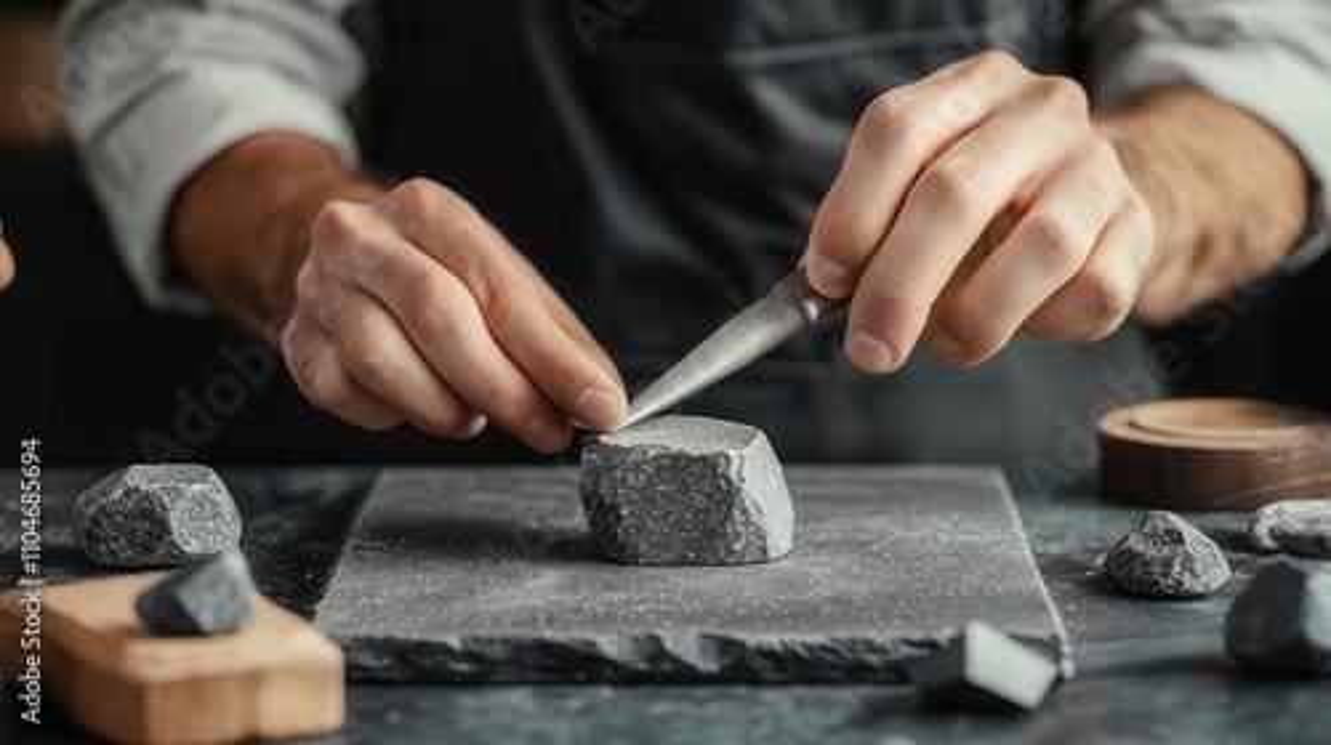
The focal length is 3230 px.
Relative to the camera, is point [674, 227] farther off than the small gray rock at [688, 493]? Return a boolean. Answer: True
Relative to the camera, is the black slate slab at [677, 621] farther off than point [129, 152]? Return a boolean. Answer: False
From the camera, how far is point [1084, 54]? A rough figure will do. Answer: Its depth is about 73 in.
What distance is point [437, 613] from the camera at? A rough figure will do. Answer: It's about 47 in away.
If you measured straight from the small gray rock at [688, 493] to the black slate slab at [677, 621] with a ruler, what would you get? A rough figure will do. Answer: They're about 4 in apart.
